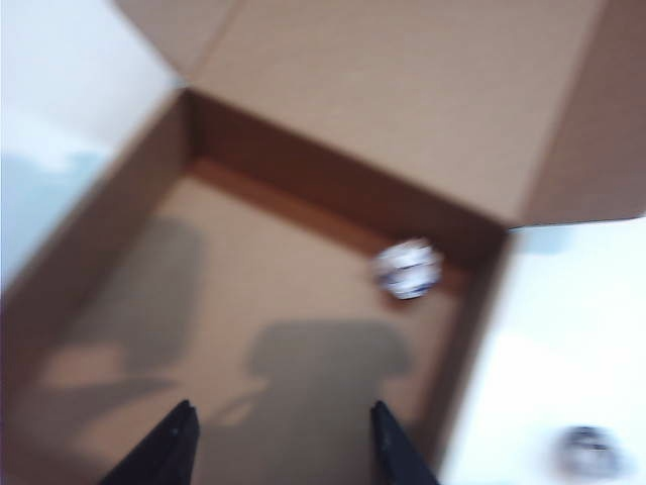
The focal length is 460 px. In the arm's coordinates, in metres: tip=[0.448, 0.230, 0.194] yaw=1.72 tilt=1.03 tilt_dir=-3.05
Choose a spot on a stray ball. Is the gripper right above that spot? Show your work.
Stray ball: at (586, 446)
Spot straight below the gripper: (282, 454)
Error right in the image ≈ 0.159 m
Error up in the image ≈ 0.007 m
Image right, in the arm's axes = (cos(yaw), sin(yaw)) = (cos(1.72), sin(1.72)) = (-0.149, 0.989)
Image up, in the arm's axes = (-sin(yaw), cos(yaw)) = (-0.989, -0.149)
Move = error right × image right + error up × image up = 0.159 × (-0.149, 0.989) + 0.007 × (-0.989, -0.149) = (-0.031, 0.156) m
Goal = tip + move = (0.448, 0.230) + (-0.031, 0.156) = (0.417, 0.386) m
Length of the move = √((-0.031)² + 0.156²) = 0.159 m
Lined up (within 0.02 m)? 0.159 ≥ 0.02, so no
